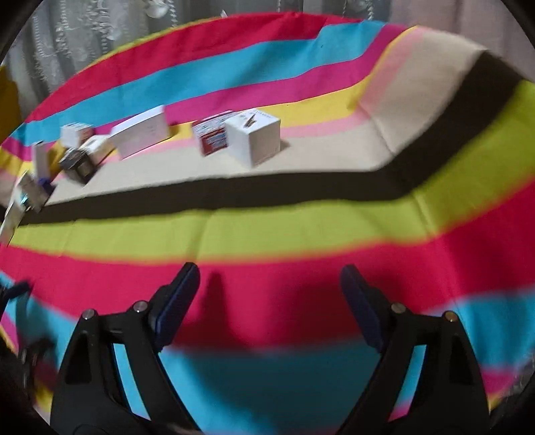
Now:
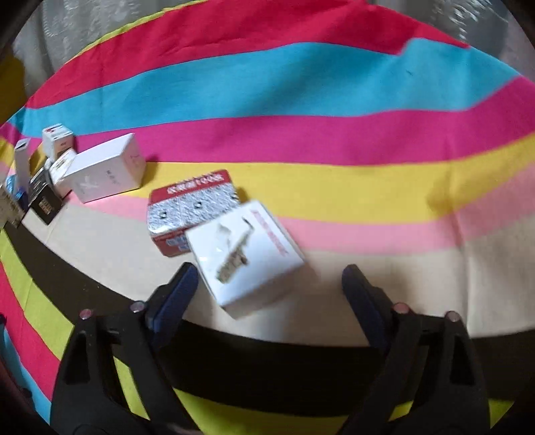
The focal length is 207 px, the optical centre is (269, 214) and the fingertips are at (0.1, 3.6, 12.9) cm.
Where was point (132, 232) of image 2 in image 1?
[176, 154]
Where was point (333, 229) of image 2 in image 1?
[294, 128]
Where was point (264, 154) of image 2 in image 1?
[248, 106]
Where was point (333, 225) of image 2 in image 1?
[294, 127]
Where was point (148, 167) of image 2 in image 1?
[171, 128]
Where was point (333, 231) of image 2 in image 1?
[295, 129]
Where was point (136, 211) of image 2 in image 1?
[174, 145]
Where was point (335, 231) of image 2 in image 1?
[295, 129]
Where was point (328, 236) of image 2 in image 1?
[293, 131]
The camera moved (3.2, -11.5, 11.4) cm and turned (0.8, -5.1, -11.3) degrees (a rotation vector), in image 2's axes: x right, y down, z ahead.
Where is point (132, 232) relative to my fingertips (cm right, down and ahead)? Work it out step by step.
In image 1: (176, 154)
Lens distortion: too large to triangulate
Depth ≈ 13.9 cm
Right of the camera ≈ -10.9 cm
Down from the camera ≈ 1.4 cm
From the fingertips = (right, down, depth) − fingertips = (-10.9, 1.4, 13.9) − (0.1, 3.6, 12.9) = (-11.0, -2.2, 1.0) cm
Between the fingers? no
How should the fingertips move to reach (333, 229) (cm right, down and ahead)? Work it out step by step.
In image 1: (294, 128)
Lens distortion: too large to triangulate
Depth ≈ 13.9 cm
Right of the camera ≈ 4.5 cm
Down from the camera ≈ 1.0 cm
From the fingertips = (right, down, depth) − fingertips = (4.5, 1.0, 13.9) − (0.1, 3.6, 12.9) = (4.4, -2.6, 1.0) cm
Between the fingers? no
